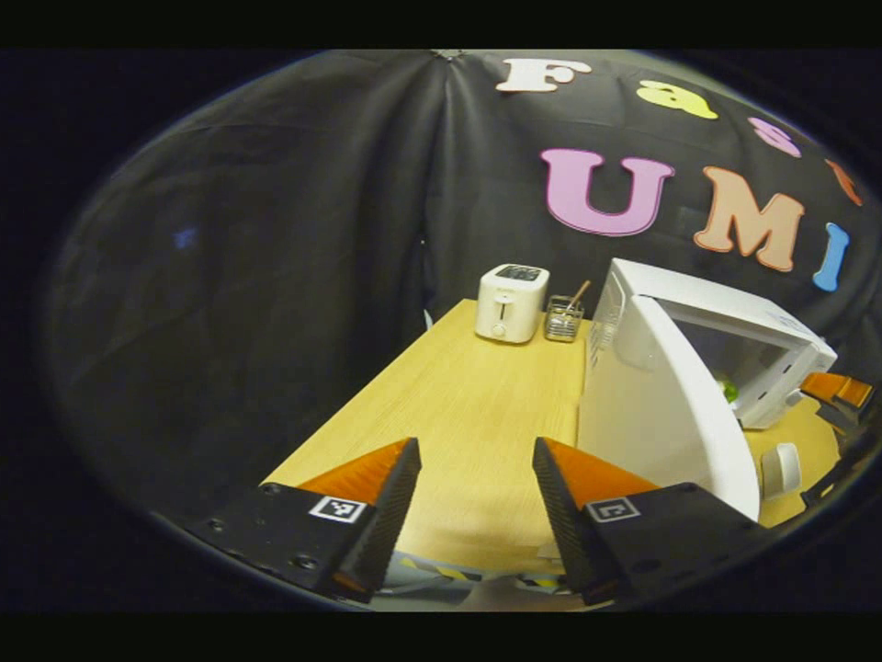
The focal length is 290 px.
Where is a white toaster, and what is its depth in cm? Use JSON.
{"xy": [512, 302], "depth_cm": 56.4}
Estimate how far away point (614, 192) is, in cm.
57.3
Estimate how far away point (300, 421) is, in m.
0.542
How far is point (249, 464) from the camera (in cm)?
40.7
